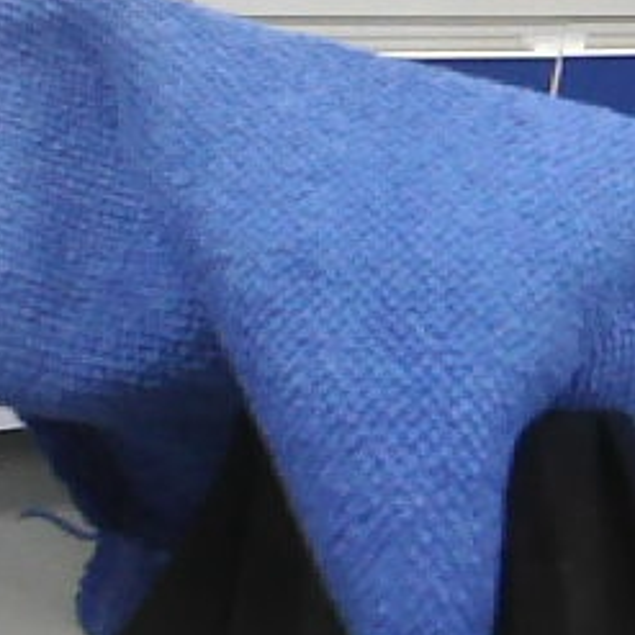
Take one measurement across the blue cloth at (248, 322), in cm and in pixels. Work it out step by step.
Real span ≈ 6.5 cm
Edge pixels: (80, 616), (397, 62)
Apparent span = √((397 - 80)² + (616 - 62)²) = 638 px
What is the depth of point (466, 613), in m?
0.086
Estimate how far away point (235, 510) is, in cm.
9.7
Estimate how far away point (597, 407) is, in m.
0.111
